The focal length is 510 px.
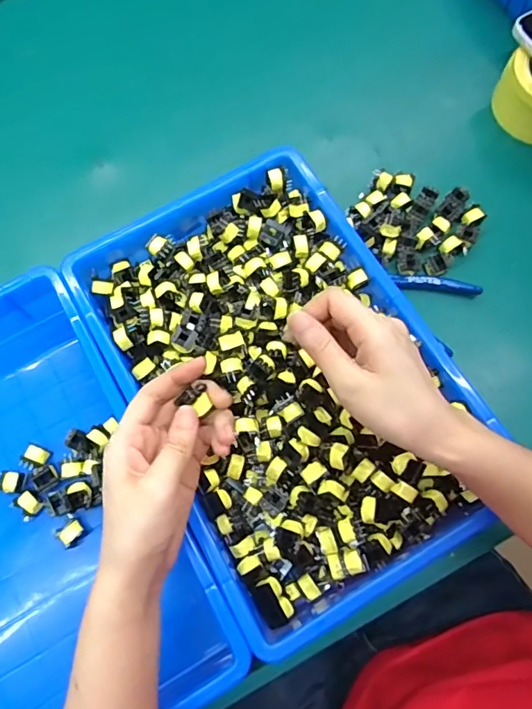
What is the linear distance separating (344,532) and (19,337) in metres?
0.340

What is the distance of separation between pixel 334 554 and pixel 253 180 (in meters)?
0.337

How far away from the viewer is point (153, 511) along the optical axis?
289 millimetres

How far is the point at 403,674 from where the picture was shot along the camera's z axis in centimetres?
45.1

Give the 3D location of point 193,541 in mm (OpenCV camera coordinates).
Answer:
(-54, 138, 374)

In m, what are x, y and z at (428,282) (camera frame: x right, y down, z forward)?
(0.155, -0.069, 0.488)

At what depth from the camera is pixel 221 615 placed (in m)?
0.358

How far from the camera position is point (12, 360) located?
47.4 centimetres

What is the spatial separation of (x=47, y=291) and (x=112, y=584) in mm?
281

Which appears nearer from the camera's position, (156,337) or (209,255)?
(156,337)

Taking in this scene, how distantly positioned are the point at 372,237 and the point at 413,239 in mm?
41

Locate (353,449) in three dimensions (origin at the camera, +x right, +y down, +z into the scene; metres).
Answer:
(0.068, 0.075, 0.401)

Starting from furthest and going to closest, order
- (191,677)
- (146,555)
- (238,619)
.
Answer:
(191,677)
(238,619)
(146,555)

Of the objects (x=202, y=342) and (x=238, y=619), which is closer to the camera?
(x=238, y=619)

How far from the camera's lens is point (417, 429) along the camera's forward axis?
12.25 inches

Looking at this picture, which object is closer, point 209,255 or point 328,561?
point 328,561

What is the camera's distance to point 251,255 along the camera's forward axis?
46.9 centimetres

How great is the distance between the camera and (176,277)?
1.528ft

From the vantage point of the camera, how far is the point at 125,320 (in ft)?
1.427

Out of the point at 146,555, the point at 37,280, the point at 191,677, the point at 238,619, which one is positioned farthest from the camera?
the point at 37,280

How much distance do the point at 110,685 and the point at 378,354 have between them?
24.7cm

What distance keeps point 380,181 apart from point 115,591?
0.434m

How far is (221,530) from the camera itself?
398 millimetres
